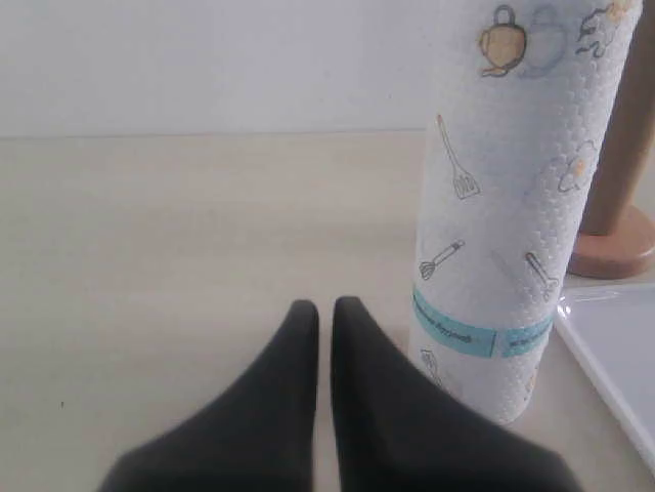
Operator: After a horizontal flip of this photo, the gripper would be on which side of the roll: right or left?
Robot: right
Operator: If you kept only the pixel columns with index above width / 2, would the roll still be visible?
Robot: yes
